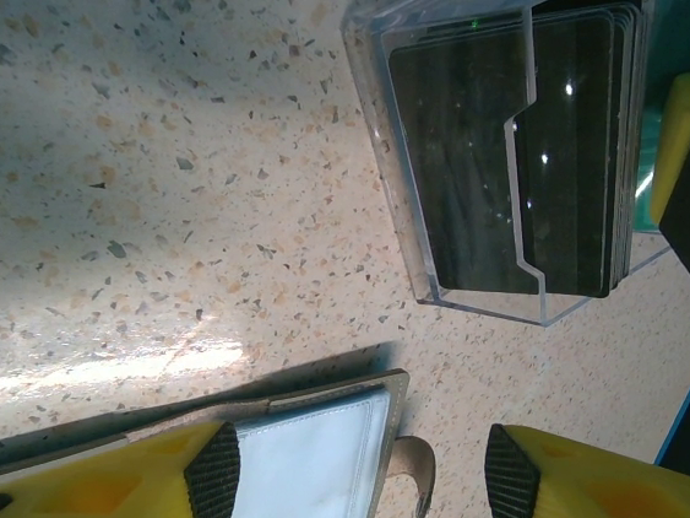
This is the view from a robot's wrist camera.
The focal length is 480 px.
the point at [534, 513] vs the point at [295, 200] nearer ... the point at [534, 513]
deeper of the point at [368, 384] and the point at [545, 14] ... the point at [368, 384]
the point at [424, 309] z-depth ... 192 millimeters
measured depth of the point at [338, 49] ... 132 millimeters
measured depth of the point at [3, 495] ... 63 millimeters
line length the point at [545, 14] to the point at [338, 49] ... 53 millimeters
